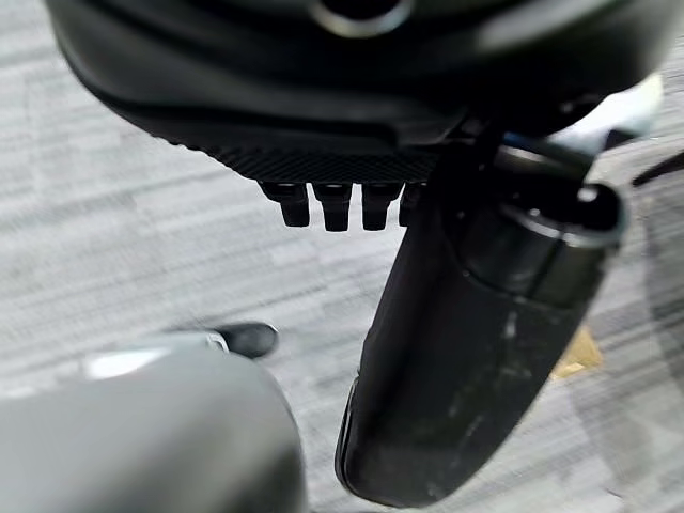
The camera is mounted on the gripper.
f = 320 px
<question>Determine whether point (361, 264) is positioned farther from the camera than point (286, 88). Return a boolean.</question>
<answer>true</answer>
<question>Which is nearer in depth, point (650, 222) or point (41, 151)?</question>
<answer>Closer: point (41, 151)</answer>
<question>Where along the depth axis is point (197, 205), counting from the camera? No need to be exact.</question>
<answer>Maybe 625 mm.</answer>
